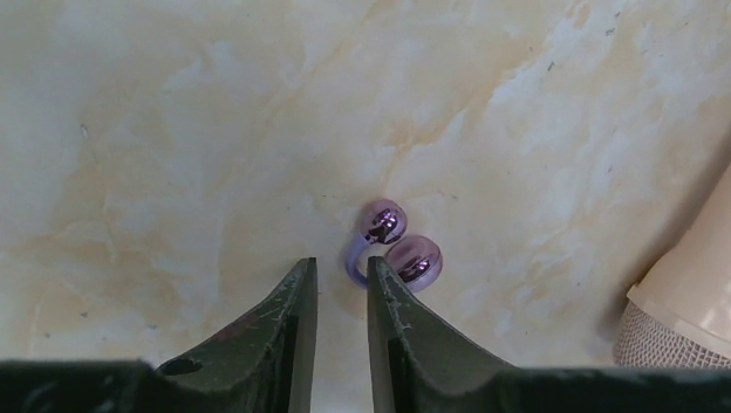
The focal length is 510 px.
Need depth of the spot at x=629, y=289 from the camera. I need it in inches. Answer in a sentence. It's about 8 in away.
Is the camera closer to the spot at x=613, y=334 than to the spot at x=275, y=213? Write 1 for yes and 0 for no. 0
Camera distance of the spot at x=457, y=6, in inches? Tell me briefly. About 5 in.
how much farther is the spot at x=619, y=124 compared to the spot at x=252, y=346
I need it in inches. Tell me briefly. Approximately 4 in.
